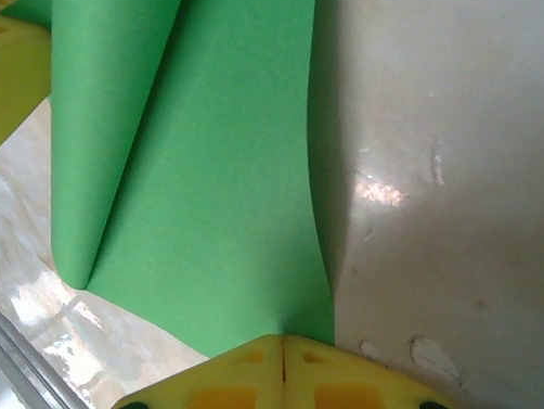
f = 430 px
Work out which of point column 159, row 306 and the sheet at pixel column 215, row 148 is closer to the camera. The sheet at pixel column 215, row 148 is closest.
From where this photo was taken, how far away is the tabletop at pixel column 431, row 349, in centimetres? Around 6.9 centimetres.
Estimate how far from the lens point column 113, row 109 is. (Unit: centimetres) 7.9 centimetres from the camera.
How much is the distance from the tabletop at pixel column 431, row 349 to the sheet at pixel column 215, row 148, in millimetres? About 53 millimetres apart.
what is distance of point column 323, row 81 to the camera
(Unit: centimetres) I'd estimate 6.5 centimetres.
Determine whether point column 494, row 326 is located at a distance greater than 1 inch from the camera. Yes.
